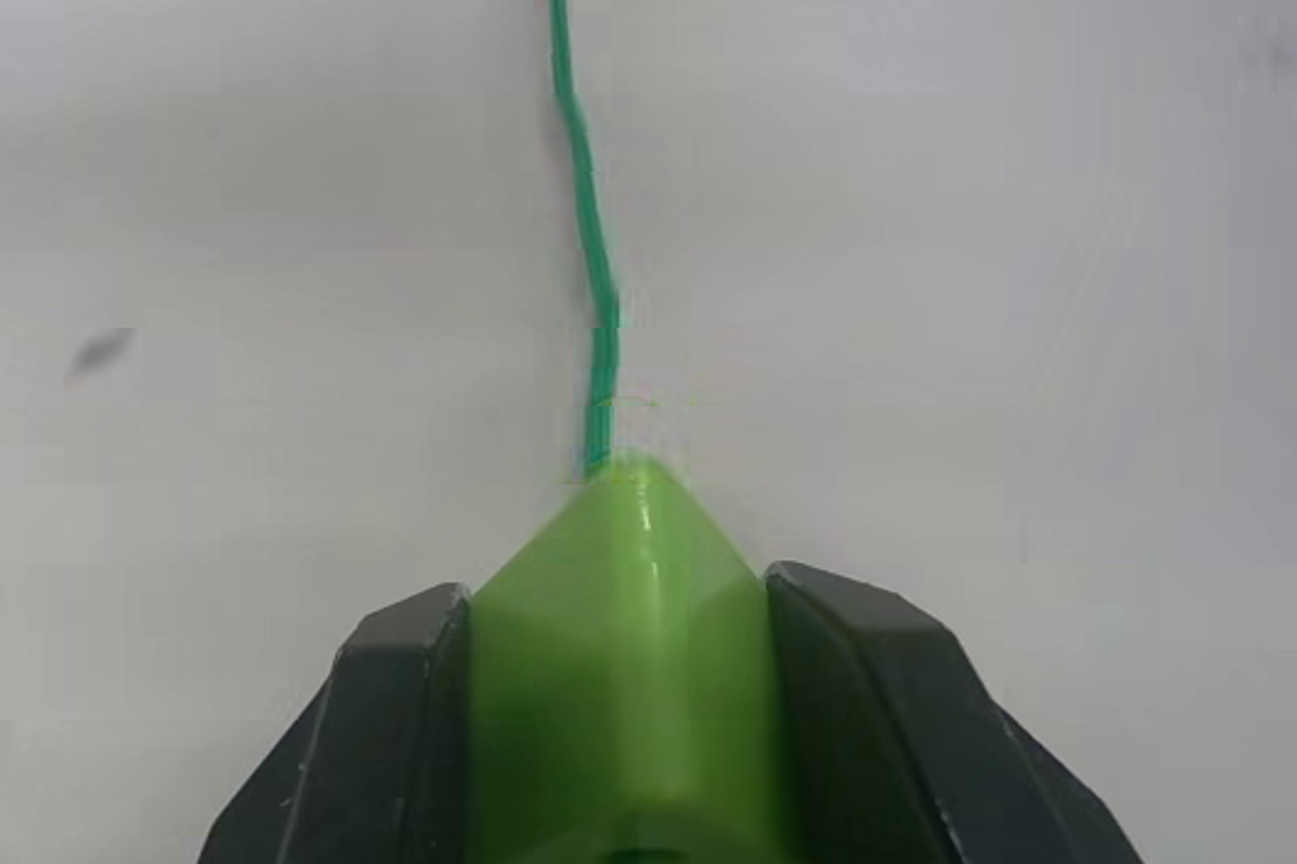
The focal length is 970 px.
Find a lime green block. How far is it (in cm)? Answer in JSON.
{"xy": [622, 644], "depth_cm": 7.8}
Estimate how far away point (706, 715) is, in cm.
7.7
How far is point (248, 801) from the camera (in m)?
0.066
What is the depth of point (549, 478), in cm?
10.9
